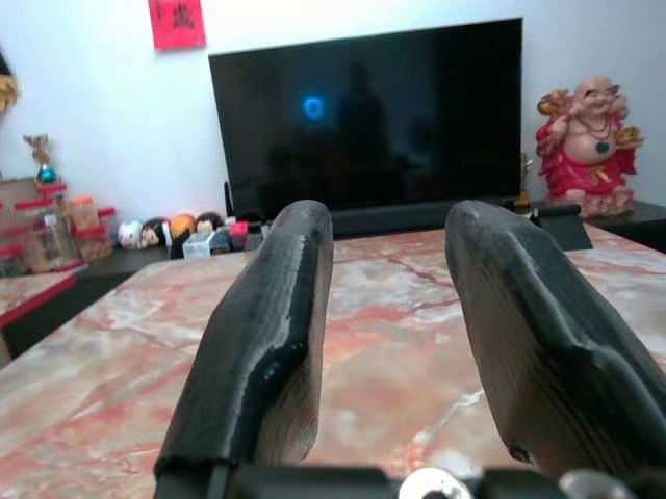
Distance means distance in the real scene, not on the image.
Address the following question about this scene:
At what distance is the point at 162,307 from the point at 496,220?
632mm

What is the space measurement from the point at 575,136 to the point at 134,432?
1580mm

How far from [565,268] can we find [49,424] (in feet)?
1.490

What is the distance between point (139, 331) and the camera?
55.1cm

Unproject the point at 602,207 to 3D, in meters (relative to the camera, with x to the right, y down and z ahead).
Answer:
(0.946, -0.126, 1.431)

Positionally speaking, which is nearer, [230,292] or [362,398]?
[230,292]

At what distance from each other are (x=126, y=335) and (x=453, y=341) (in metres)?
0.414

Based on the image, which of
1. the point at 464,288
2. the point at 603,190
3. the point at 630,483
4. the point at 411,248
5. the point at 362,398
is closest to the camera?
the point at 630,483

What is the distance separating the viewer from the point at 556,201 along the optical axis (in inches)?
58.46

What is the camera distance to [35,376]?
0.465m

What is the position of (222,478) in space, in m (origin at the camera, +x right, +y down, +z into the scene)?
(-0.015, 0.033, 0.057)

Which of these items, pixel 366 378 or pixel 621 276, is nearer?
pixel 366 378

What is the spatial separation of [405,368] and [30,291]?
94.0cm

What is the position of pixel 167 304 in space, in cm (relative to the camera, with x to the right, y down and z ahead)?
(-25.5, 9.4, 63.7)

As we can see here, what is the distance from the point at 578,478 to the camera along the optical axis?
62mm

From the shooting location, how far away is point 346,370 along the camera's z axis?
0.395 metres

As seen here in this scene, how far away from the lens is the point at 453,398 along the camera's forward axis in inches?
13.20

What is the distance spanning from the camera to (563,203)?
145.8cm

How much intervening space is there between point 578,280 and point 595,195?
164.5 cm

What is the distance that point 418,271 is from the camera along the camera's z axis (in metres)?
0.629

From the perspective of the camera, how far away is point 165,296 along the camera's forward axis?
0.676 meters

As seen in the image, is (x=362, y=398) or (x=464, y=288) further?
(x=362, y=398)

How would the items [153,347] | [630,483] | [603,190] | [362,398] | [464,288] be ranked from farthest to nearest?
[603,190] > [153,347] > [362,398] > [464,288] > [630,483]
